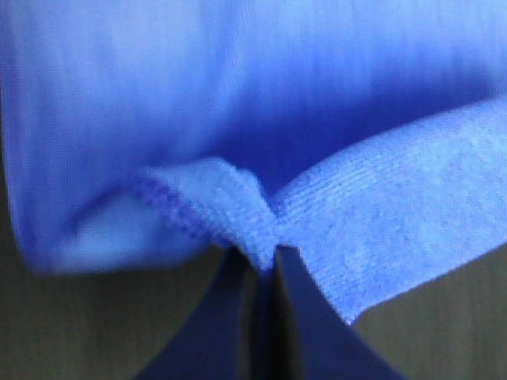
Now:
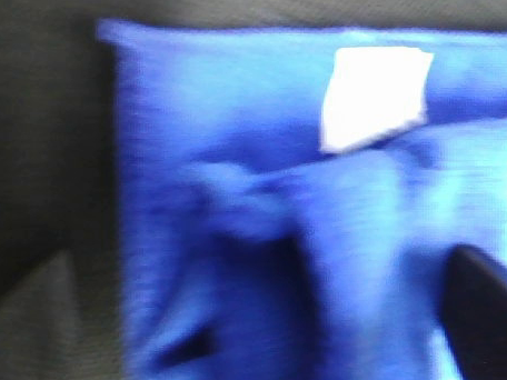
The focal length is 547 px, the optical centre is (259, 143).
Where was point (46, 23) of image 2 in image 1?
out of view
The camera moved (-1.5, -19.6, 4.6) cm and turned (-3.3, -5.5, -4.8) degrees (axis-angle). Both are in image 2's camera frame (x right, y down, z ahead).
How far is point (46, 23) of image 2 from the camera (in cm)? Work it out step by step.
In image 1: out of view, so can't triangulate
Depth ≈ 11.2 cm
